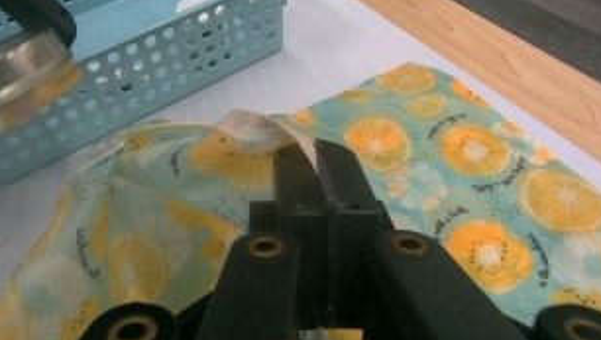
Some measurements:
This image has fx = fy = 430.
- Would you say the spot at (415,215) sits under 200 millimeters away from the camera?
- no
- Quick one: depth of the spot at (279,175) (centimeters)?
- Approximately 9.5 centimeters.
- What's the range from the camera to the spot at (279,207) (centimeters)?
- I'd estimate 8.2 centimeters.
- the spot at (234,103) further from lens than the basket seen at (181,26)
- yes
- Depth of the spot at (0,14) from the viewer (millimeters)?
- Its depth is about 400 millimeters.
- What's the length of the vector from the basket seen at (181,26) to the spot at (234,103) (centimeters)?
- I get 7.8 centimeters.
